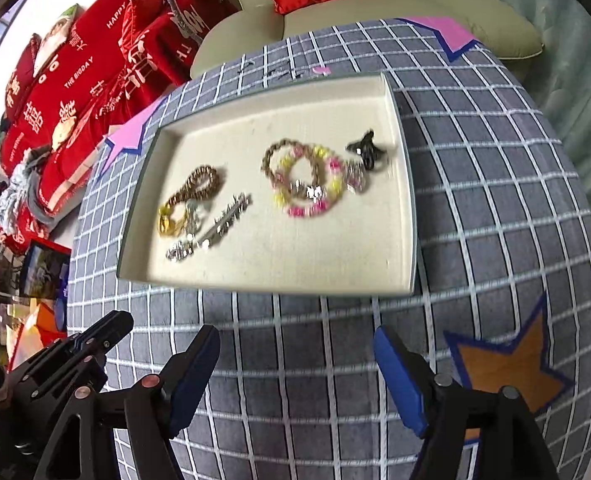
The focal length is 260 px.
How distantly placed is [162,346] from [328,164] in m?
0.246

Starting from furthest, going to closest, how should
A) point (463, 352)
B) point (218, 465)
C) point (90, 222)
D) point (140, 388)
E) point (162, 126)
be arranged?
point (90, 222) → point (162, 126) → point (218, 465) → point (463, 352) → point (140, 388)

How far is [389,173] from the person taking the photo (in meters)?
0.204

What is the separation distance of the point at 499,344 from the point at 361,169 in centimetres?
18.4

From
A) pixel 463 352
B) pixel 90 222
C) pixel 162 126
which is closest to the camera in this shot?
pixel 463 352

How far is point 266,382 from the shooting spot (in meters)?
0.186

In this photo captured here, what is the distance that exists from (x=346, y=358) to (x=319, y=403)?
42 millimetres

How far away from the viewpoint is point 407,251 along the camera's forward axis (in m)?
0.164

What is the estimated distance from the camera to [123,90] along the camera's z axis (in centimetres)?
71.4

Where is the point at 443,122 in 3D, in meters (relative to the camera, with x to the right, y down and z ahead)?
(0.145, -0.120, 0.205)

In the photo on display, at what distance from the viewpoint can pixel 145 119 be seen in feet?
1.286

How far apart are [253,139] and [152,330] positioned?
0.773 feet

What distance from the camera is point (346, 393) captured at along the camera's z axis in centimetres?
16.5

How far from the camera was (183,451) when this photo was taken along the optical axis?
0.610 feet

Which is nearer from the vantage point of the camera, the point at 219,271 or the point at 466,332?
the point at 466,332

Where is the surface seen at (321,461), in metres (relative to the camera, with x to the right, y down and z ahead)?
(0.021, 0.179, 0.150)

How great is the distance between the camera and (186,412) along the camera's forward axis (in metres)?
0.068

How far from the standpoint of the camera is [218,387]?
19.7cm

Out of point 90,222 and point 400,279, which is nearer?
point 400,279

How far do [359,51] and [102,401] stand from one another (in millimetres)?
404

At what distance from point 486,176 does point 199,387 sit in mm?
256

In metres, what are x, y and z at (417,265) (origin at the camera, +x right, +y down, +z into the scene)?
(0.092, 0.018, 0.178)

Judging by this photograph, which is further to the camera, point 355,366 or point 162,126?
point 162,126
